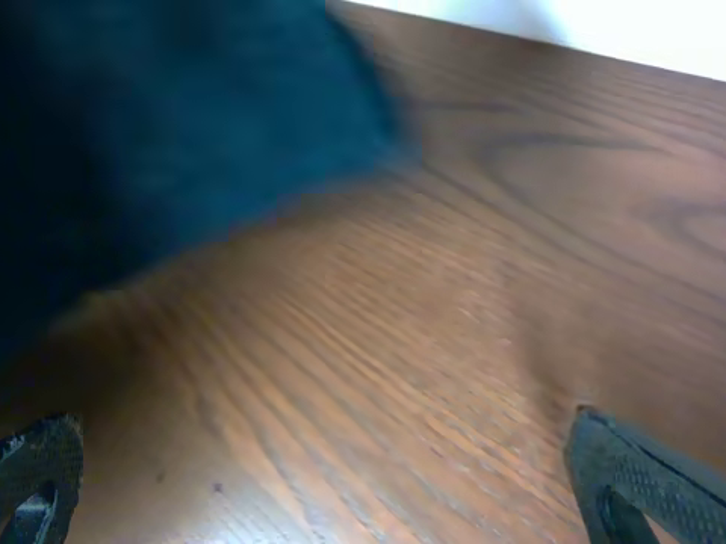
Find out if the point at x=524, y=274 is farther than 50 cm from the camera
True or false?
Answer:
False.
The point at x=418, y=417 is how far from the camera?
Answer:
25.8 cm.
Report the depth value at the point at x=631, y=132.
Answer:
31.1 cm.
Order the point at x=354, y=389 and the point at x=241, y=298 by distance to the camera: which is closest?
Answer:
The point at x=354, y=389.
